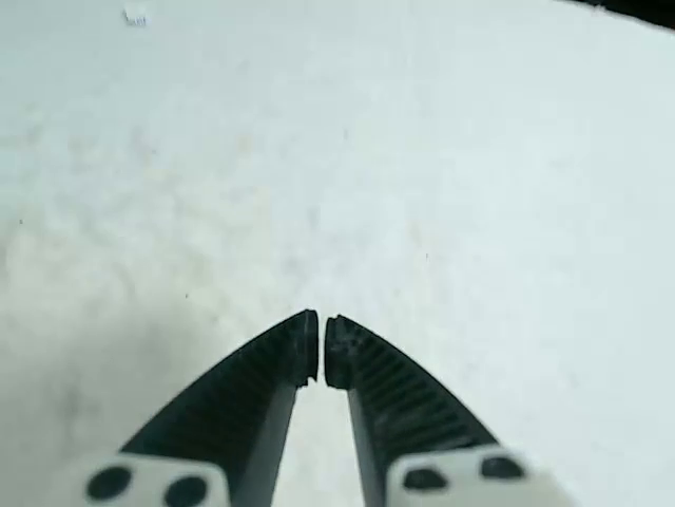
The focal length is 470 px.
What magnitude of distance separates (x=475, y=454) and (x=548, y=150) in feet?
0.914

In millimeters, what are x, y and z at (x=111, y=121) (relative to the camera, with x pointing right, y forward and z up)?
(-116, 233, 64)

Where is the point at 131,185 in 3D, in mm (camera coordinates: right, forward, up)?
(-99, 219, 31)

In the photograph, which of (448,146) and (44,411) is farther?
(448,146)

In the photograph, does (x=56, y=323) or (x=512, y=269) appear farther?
(x=512, y=269)

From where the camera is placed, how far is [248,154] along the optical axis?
9.66 inches

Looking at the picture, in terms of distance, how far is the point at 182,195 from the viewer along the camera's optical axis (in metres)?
0.223

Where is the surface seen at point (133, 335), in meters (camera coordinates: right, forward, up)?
(-0.084, 0.186, -0.032)

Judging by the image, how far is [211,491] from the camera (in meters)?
0.074

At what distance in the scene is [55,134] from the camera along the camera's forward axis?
221mm

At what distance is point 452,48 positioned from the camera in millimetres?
343

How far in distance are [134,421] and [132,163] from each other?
0.119 metres

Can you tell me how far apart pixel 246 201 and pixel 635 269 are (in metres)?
0.227

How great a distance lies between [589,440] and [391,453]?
174 millimetres

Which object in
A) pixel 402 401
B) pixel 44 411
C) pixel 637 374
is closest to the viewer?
pixel 402 401

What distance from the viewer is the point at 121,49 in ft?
0.848

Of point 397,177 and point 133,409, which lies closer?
point 133,409

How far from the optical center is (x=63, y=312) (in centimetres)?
18.4

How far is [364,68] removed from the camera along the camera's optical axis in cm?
30.6

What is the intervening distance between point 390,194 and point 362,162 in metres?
0.025

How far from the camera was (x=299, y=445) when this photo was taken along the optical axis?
0.598 feet

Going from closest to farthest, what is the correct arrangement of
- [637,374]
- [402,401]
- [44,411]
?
[402,401]
[44,411]
[637,374]

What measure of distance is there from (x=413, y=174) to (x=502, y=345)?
0.105m
